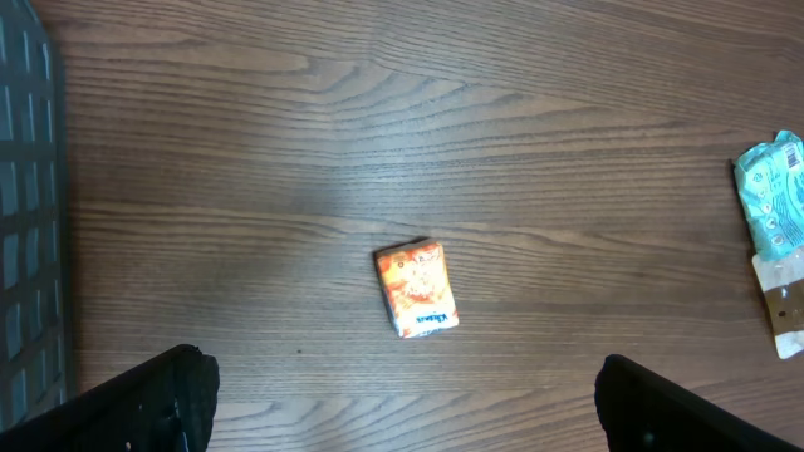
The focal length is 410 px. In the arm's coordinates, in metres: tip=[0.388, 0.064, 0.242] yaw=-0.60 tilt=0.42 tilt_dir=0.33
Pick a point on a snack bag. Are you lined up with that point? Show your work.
Snack bag: at (411, 264)
Going straight down, the gripper lands at: (325, 230)
Error right in the image ≈ 0.065 m
Error up in the image ≈ -0.024 m
Image right, in the arm's axes = (cos(yaw), sin(yaw)) = (cos(-0.60), sin(-0.60)) = (0.825, -0.565)
Image up, in the arm's axes = (-sin(yaw), cos(yaw)) = (0.565, 0.825)
Move = error right × image right + error up × image up = 0.065 × (0.825, -0.565) + (-0.024) × (0.565, 0.825) = (0.040, -0.057) m
Target = tip + move = (0.388, 0.064) + (0.040, -0.057) = (0.428, 0.007) m
Distance to move = √(0.040² + (-0.057)²) = 0.070 m
Lined up (within 0.02 m)? 0.070 ≥ 0.02, so no
